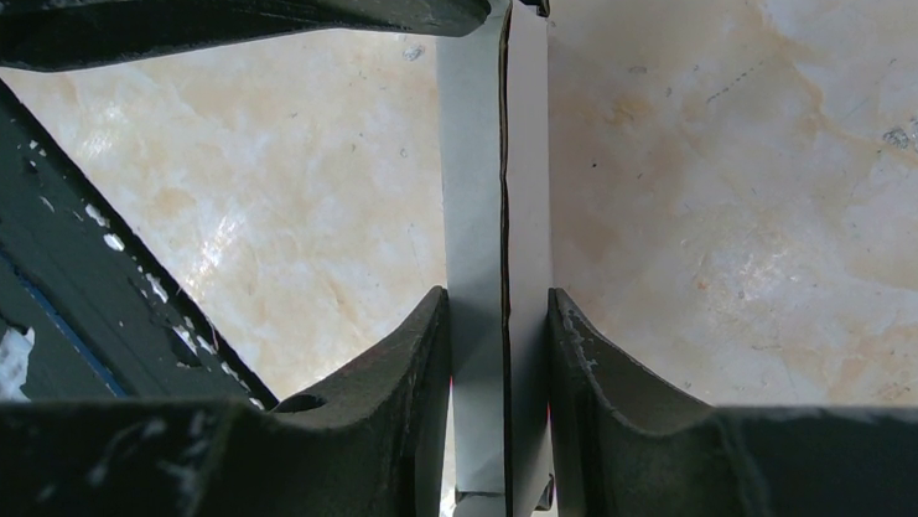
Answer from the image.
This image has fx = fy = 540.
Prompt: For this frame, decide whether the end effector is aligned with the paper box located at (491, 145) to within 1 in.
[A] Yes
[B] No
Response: [B] No

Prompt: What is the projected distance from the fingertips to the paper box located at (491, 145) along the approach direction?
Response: 0.008 m

